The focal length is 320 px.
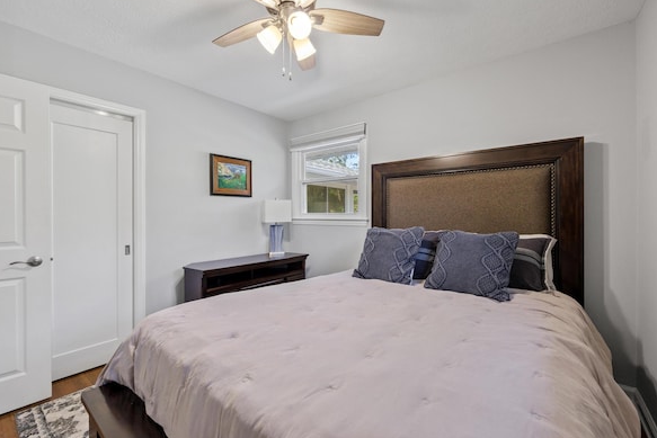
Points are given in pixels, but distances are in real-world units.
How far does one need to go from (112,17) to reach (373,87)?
2.14 m

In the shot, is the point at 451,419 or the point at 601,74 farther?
the point at 601,74

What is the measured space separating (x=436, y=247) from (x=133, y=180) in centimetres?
261

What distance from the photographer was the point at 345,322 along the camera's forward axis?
1.46m

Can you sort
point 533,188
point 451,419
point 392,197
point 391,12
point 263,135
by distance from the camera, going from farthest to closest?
point 263,135, point 392,197, point 533,188, point 391,12, point 451,419

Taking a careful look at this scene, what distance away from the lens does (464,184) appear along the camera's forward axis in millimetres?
2665

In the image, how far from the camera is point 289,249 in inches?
165

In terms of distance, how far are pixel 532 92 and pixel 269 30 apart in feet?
6.67

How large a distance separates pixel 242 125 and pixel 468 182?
2.51 m

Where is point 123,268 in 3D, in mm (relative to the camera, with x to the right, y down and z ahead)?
(-1761, 424, 2729)

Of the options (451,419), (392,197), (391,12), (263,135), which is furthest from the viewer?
(263,135)

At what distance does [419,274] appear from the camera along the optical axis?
2409 mm

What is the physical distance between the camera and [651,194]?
179 cm

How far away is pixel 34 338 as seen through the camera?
2.12m

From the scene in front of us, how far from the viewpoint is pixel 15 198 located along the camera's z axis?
6.74ft

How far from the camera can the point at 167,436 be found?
1150mm

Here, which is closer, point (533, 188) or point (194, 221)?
point (533, 188)

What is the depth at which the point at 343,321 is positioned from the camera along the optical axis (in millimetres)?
1478

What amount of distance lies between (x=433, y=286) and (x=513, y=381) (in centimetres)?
118

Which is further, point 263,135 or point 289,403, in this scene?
point 263,135

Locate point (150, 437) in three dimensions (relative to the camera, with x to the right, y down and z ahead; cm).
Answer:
(-67, 82, 121)

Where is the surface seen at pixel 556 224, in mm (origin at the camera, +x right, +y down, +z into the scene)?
(1636, 39, 2265)

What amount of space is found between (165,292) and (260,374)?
2.38 metres
